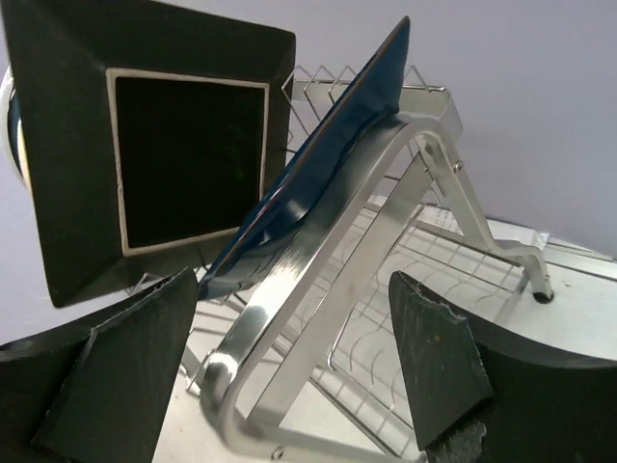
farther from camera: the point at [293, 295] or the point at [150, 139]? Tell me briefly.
The point at [150, 139], I'd say.
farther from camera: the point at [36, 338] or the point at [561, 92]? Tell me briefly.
The point at [561, 92], I'd say.
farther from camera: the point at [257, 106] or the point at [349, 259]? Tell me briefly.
The point at [257, 106], I'd say.
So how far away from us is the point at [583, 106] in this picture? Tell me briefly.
34.0 centimetres, roughly.
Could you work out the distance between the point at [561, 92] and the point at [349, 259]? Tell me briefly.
Just about 28.4 centimetres.
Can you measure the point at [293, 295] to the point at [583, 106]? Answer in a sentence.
I get 34.0 centimetres.
